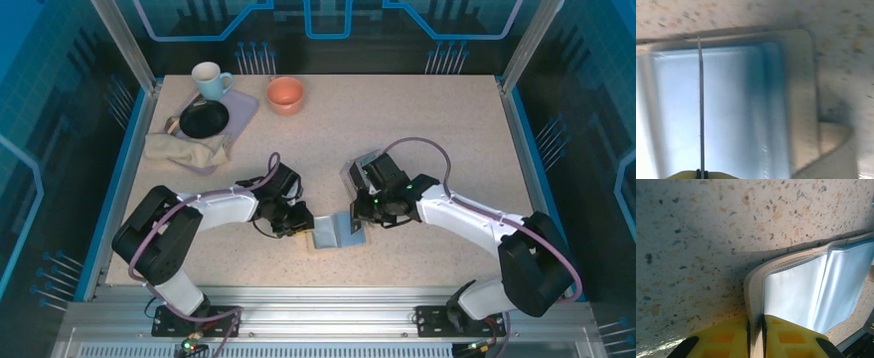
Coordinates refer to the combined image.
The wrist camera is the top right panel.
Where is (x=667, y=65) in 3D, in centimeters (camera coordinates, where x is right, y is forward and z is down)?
(-4.5, 16.0, -1.2)

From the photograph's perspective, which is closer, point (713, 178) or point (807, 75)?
point (713, 178)

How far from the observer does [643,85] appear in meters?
0.17

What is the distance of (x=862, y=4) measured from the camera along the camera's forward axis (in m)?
0.14

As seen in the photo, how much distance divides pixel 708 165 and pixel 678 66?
0.05 m

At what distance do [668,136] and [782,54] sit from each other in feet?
0.24

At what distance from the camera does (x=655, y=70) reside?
0.16 meters

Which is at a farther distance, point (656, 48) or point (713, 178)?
point (656, 48)

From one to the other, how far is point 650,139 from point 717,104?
43 millimetres

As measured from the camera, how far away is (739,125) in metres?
0.16

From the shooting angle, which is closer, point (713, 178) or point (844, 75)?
point (713, 178)

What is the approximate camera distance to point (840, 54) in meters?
0.14

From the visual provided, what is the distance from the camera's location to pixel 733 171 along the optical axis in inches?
6.59

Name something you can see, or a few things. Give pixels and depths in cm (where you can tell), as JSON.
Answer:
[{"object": "card holder", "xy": [751, 107], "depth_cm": 15.8}, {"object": "credit card", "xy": [701, 98]}]

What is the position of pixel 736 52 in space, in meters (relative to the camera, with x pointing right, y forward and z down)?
(-0.009, 0.153, -0.018)

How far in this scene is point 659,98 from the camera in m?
0.16

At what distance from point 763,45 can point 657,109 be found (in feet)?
0.21

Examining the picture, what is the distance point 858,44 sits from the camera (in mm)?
139
